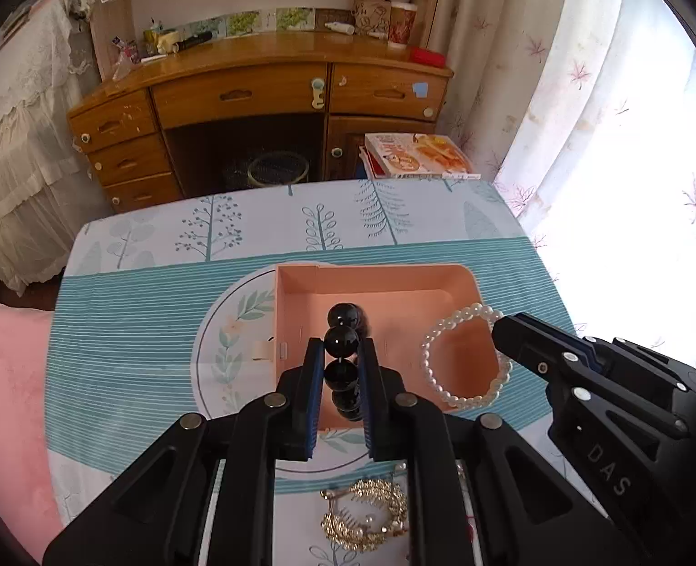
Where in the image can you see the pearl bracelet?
(467,357)

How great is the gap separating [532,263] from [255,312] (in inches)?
13.57

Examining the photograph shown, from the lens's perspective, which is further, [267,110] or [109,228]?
[267,110]

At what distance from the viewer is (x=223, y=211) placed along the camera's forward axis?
30.7 cm

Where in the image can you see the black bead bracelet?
(345,362)

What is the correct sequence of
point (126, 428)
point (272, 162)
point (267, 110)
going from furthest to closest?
point (272, 162)
point (267, 110)
point (126, 428)

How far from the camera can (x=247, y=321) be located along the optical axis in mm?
242

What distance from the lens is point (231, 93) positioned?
0.55 m

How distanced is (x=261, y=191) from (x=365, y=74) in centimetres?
50.6

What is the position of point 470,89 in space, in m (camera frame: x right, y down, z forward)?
(0.352, -0.542, 0.593)

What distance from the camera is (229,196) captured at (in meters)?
0.32

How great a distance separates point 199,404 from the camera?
0.20 meters

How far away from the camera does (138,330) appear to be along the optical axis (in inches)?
8.67

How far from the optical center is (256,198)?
32.1 cm

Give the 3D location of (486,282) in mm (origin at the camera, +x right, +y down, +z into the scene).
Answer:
(159, 1, 292)

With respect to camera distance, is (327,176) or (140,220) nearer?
(140,220)

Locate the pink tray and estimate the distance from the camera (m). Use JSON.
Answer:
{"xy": [440, 275], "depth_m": 0.254}

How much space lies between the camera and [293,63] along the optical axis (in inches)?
20.44

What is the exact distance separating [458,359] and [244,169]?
103.0 cm

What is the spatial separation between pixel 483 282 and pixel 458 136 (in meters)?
0.65
